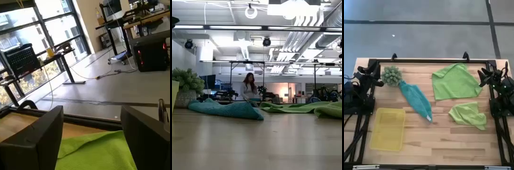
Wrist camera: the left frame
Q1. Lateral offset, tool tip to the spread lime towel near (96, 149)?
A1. 2.6 cm to the right

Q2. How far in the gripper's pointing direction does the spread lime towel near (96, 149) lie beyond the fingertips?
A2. 15.5 cm

